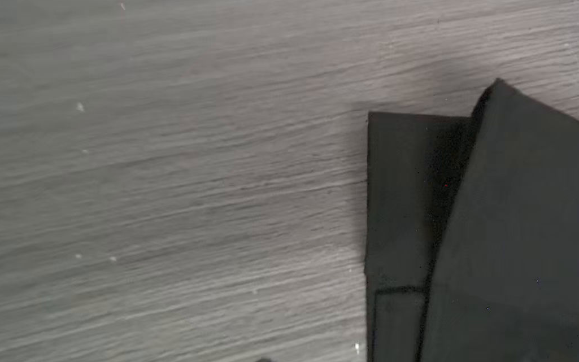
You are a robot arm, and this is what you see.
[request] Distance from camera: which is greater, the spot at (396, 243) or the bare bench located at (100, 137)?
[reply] the bare bench located at (100, 137)
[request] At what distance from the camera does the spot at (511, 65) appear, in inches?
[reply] about 7.7in
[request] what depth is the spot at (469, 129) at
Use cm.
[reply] about 19.0cm
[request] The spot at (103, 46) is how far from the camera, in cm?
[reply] about 22.8cm
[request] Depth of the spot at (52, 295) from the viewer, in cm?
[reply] about 20.8cm
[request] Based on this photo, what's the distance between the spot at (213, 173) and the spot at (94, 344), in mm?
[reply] about 86mm
